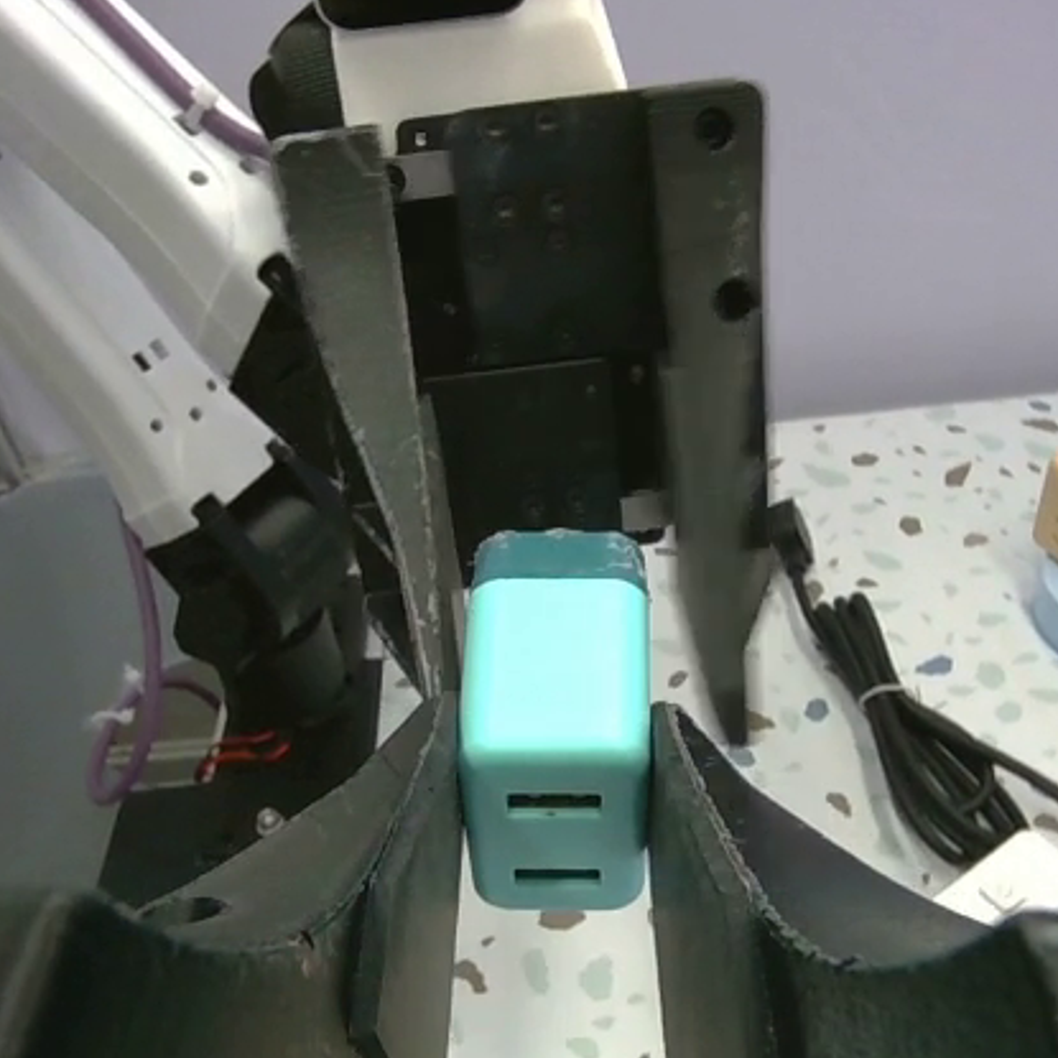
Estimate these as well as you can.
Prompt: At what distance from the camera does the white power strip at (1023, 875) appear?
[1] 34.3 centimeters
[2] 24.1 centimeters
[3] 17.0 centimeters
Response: 1

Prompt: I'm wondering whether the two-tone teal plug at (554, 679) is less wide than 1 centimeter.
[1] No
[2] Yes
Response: 1

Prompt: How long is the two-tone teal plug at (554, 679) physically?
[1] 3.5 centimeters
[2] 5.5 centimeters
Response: 2

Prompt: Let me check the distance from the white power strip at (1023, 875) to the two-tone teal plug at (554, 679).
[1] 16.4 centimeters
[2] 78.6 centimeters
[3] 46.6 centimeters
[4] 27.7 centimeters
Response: 4

